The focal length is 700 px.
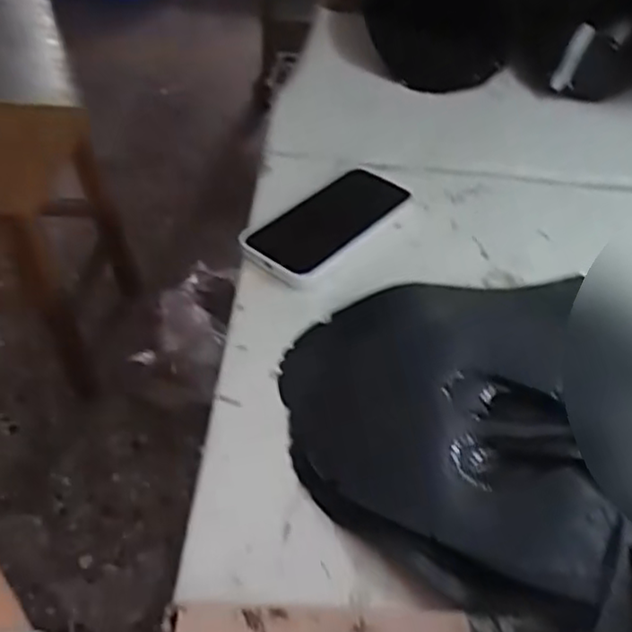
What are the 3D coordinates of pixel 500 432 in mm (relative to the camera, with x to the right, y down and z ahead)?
(122, 77, 456)

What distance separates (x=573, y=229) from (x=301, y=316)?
282 millimetres

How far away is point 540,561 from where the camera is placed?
37.8 centimetres

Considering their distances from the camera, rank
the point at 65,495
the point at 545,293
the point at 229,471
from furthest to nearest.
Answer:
the point at 65,495
the point at 545,293
the point at 229,471

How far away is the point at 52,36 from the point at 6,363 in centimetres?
150.0

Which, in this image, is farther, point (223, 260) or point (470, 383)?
point (223, 260)

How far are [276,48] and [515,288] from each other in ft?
5.729

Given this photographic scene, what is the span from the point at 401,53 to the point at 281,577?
0.899 metres

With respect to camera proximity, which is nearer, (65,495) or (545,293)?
(545,293)

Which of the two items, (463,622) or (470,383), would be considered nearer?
(463,622)

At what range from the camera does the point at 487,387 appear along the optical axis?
1.576ft

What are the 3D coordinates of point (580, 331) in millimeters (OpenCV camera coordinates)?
(205, 12, 534)

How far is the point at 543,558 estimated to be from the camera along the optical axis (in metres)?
0.379

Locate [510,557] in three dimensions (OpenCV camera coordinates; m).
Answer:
(0.108, 0.133, 0.383)

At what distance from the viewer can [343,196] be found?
2.130 ft

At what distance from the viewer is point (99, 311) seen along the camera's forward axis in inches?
57.54

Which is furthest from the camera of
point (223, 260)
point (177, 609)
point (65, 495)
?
point (223, 260)

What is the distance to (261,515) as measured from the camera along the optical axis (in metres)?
0.424

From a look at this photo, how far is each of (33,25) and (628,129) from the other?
7.566ft

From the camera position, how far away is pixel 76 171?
132.3cm

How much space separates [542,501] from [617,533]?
43 millimetres

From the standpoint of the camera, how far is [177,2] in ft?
7.833

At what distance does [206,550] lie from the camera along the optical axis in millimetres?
407
